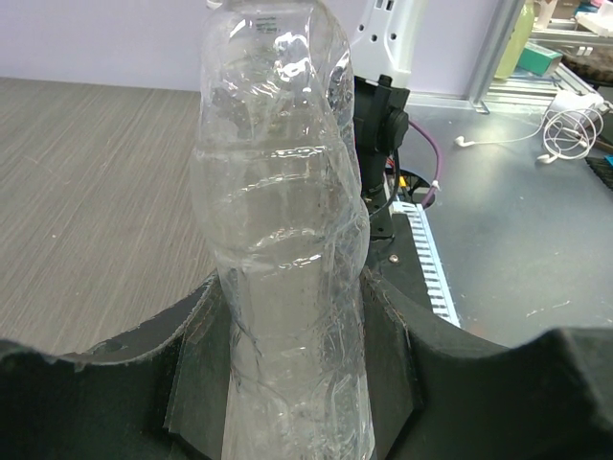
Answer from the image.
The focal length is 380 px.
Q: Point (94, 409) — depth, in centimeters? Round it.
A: 5 centimeters
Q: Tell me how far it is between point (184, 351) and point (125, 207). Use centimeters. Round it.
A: 41 centimeters
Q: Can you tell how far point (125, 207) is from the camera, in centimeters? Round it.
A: 44 centimeters
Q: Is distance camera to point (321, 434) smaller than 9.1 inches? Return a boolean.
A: true
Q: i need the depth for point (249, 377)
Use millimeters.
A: 113 millimeters
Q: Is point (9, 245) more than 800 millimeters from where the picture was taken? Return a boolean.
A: false
